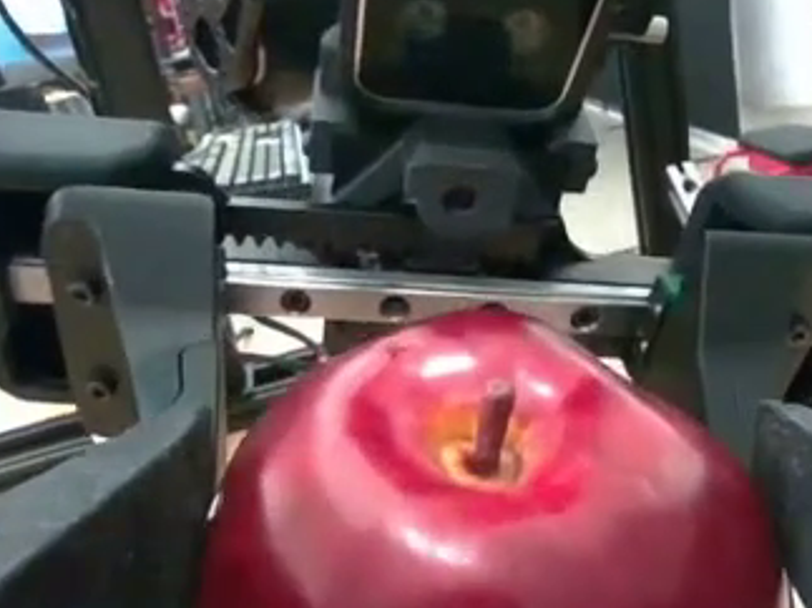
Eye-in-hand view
> Estimate depth: the red apple.
A: 13.3 centimetres
B: 4.7 centimetres
C: 22.4 centimetres
D: 7.9 centimetres
D
